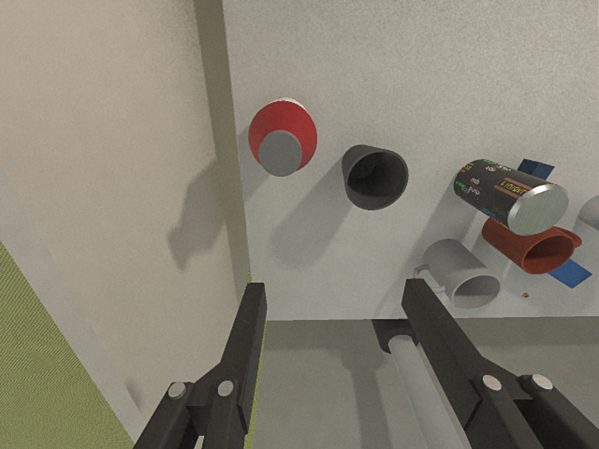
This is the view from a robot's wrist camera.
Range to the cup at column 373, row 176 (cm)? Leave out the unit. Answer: 37.0
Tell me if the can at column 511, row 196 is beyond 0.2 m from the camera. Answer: yep
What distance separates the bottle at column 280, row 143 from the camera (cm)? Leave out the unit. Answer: 16.8
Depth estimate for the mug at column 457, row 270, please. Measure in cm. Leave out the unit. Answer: 38.4
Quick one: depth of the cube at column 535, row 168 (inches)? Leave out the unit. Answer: 14.2
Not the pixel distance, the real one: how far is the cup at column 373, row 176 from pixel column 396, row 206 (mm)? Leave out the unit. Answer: 78
